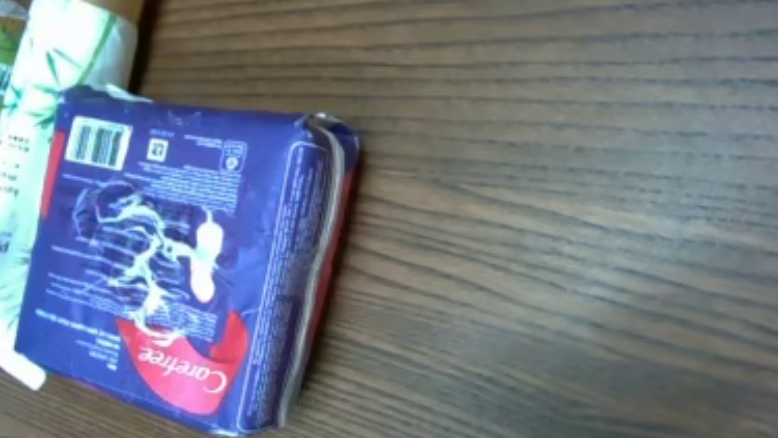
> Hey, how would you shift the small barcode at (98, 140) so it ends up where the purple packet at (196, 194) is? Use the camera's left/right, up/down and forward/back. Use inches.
right by 1.7, down by 0.9 and back by 0.7
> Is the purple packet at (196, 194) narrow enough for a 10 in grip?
yes
